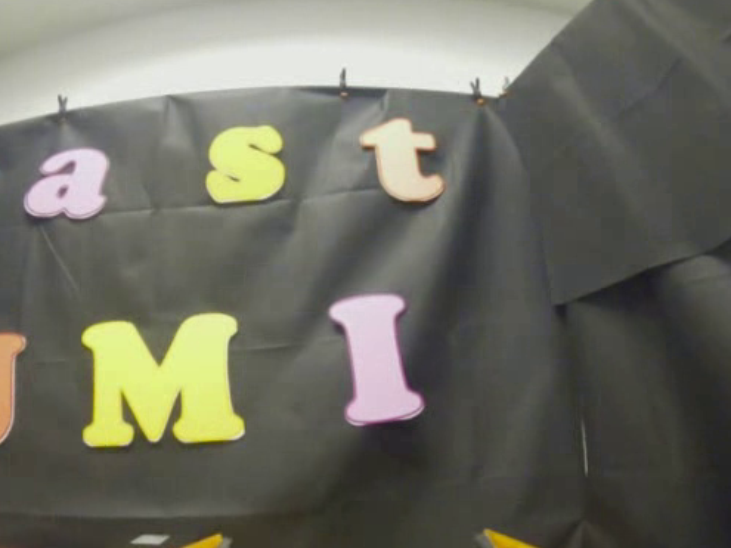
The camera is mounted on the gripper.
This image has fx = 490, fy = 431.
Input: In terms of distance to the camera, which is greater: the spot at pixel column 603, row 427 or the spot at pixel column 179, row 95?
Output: The spot at pixel column 179, row 95.
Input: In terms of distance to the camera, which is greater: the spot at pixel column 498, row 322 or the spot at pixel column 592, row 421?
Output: The spot at pixel column 498, row 322.
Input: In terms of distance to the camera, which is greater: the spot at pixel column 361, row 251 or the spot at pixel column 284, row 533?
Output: The spot at pixel column 361, row 251.
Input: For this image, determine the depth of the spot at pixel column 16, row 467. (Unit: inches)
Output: Approx. 29.6 in.
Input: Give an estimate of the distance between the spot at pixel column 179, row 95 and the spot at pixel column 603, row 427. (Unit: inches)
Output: Approx. 55.9 in.
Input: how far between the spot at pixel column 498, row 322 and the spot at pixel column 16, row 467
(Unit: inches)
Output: Approx. 45.2 in.
